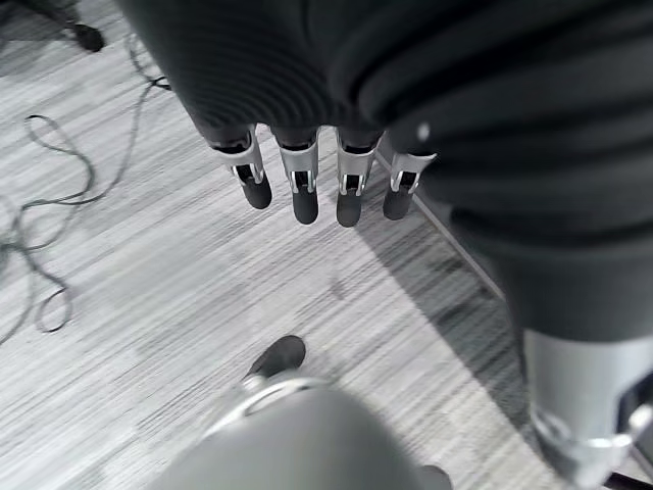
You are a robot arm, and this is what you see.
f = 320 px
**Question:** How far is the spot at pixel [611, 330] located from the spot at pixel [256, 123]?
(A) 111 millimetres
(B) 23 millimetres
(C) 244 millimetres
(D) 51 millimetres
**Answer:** A

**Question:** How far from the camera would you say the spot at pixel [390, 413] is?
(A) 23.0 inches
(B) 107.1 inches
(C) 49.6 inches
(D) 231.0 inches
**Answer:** A

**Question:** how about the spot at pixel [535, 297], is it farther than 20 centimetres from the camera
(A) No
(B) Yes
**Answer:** A

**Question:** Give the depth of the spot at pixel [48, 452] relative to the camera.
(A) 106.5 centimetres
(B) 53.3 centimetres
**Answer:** B

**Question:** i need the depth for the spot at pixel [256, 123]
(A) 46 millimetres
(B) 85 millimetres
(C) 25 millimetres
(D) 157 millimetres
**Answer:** B

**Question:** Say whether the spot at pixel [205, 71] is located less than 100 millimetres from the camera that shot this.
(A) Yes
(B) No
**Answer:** A

